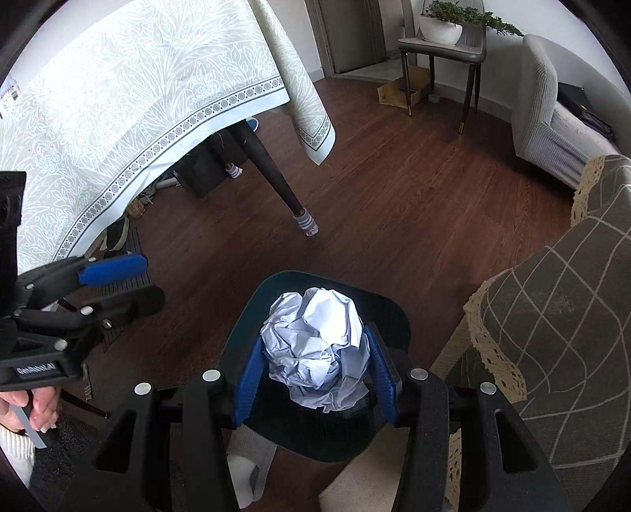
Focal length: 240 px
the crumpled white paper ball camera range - 9.3 centimetres
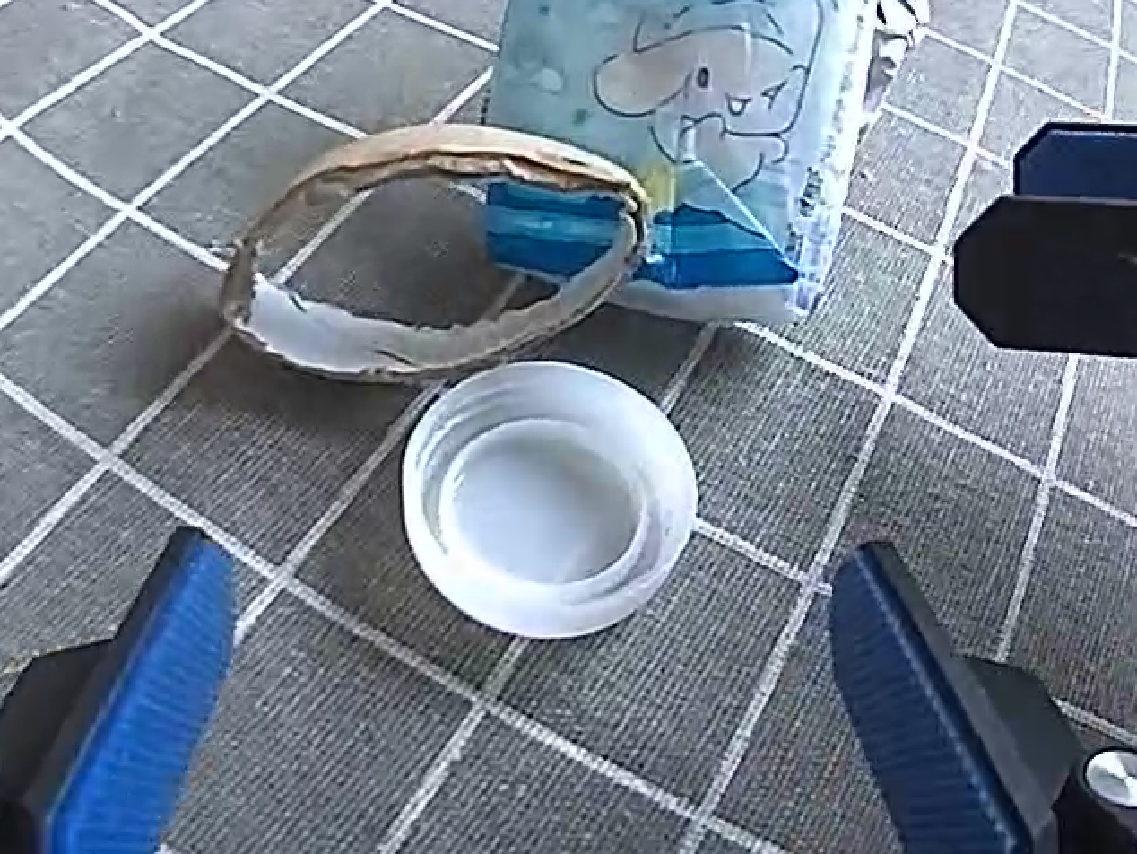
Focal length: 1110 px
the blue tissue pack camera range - 17.1 centimetres
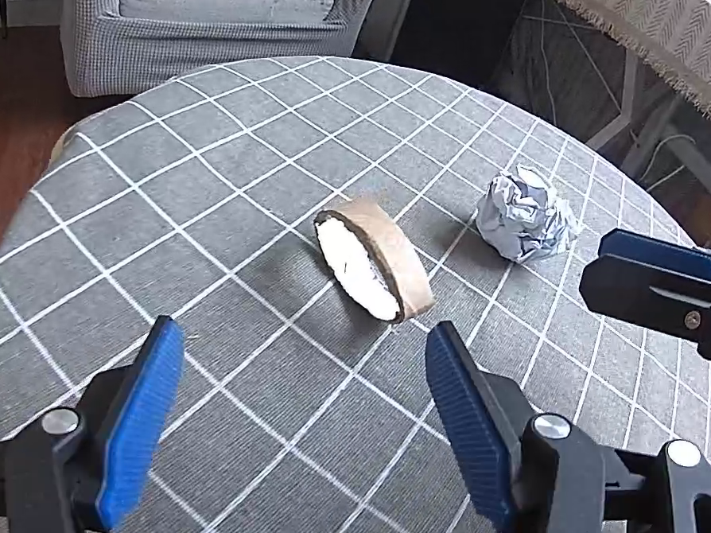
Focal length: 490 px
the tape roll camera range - 18.5 centimetres
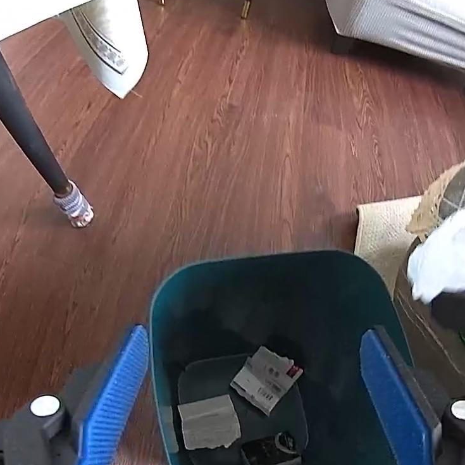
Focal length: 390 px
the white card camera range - 53.1 centimetres
